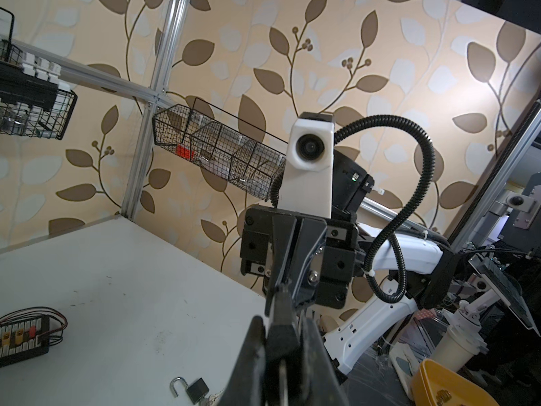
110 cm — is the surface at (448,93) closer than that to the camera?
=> Yes
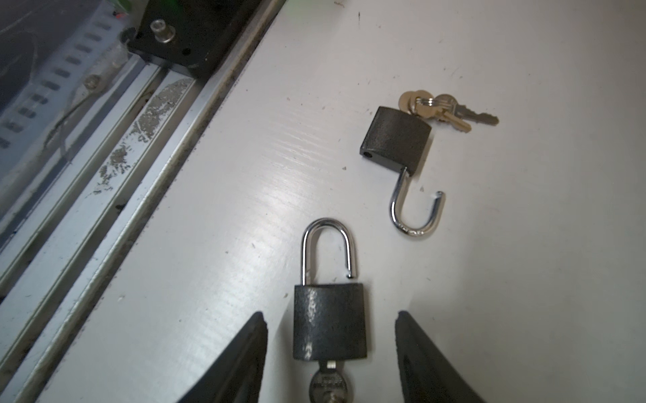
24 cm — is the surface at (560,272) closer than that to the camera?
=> Yes
